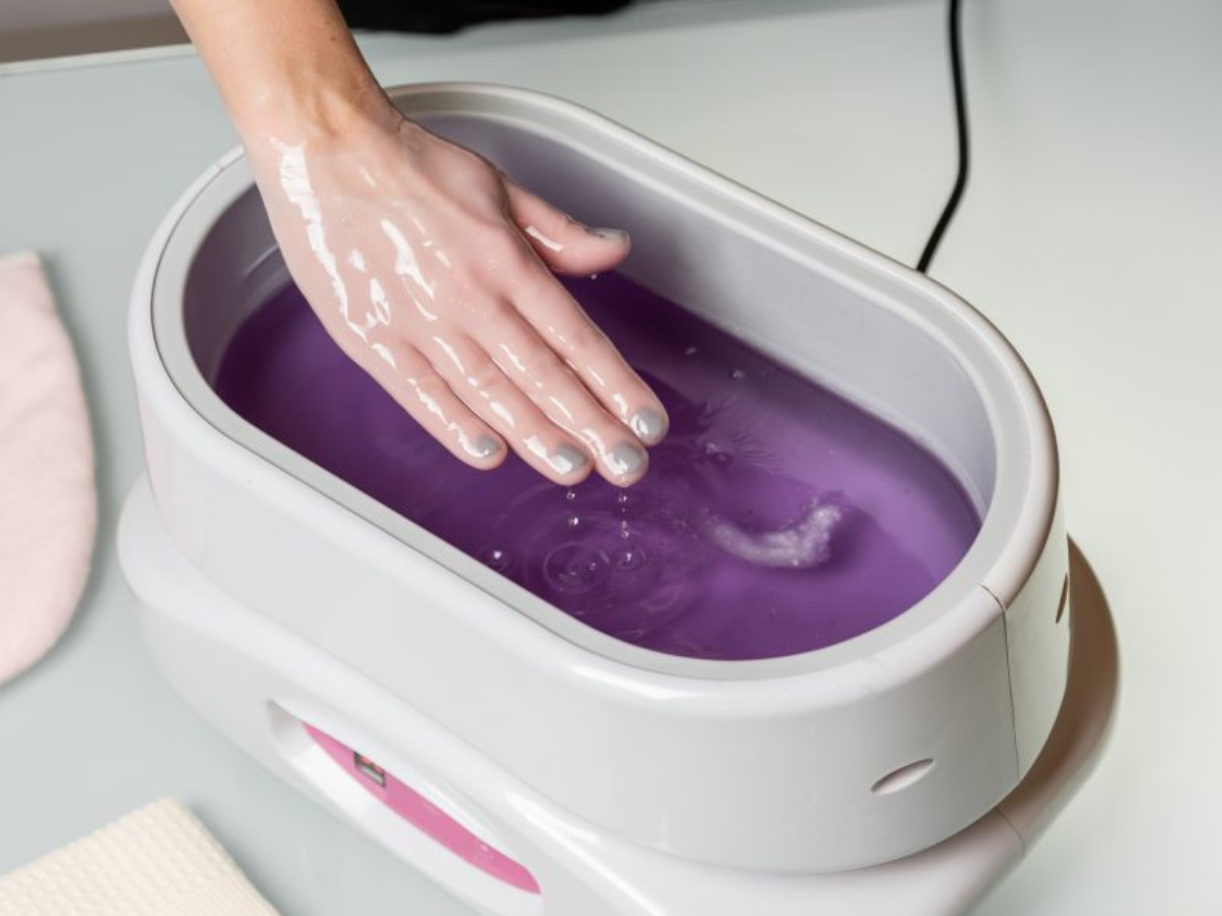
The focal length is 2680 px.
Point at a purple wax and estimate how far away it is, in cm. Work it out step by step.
Position in the image: (677, 538)
Edge pixels: (217, 388), (959, 558)
Size in pixels = √((959 - 217)² + (558 - 388)²) = 761 px
True size ≈ 26.3 cm
Depth = focal length × true size / size in pixels = 2680 × 26.3 / 761 = 92.6 cm
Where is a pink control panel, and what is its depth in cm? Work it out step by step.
Position in the image: (423, 813)
Edge pixels: (303, 723), (537, 890)
Size in pixels = √((537 - 303)² + (890 - 723)²) = 287 px
True size ≈ 10.0 cm
Depth = focal length × true size / size in pixels = 2680 × 10.0 / 287 = 93.4 cm
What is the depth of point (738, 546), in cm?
90.9
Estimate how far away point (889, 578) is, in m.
0.890
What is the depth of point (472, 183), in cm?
93.7
